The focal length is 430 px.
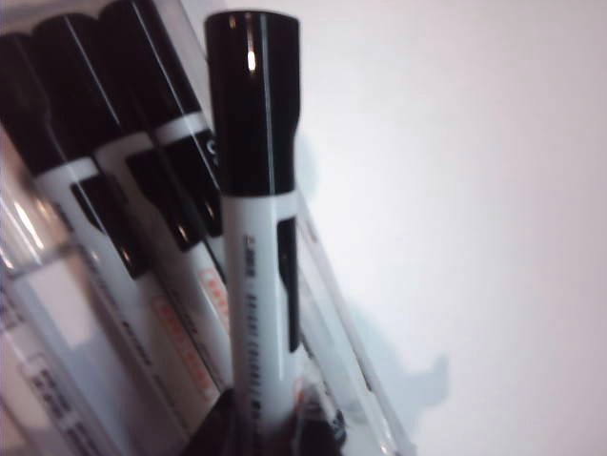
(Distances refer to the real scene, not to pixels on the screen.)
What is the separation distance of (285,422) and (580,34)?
0.202 metres

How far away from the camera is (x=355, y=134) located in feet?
0.504

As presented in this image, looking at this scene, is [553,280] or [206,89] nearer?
[206,89]

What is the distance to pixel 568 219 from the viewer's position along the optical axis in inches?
7.61

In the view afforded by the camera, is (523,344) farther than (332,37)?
Yes

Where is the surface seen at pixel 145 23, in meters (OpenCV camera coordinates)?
(-0.041, -0.053, 0.113)

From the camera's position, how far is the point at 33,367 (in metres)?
0.112

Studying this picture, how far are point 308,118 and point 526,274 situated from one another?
118mm

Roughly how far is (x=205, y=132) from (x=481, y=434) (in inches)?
6.68

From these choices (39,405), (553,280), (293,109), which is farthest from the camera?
(553,280)

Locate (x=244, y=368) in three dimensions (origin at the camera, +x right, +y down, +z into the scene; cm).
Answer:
(-1.0, 2.5, 7.6)

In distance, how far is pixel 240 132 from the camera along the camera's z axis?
66 millimetres

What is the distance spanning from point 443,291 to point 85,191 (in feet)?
0.434

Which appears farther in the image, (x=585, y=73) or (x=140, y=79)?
(x=585, y=73)

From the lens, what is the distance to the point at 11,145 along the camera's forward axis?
0.108m

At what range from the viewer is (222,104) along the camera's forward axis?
2.61 inches

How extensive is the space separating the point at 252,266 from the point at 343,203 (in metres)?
0.088

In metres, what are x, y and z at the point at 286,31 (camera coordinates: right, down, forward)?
(-0.003, -0.029, 0.065)

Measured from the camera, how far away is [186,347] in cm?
12.4

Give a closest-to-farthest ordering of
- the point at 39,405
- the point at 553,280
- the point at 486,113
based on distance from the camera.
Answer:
the point at 39,405 → the point at 486,113 → the point at 553,280

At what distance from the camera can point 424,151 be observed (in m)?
0.164

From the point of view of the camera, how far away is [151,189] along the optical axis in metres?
0.115

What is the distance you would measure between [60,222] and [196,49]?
5.9cm
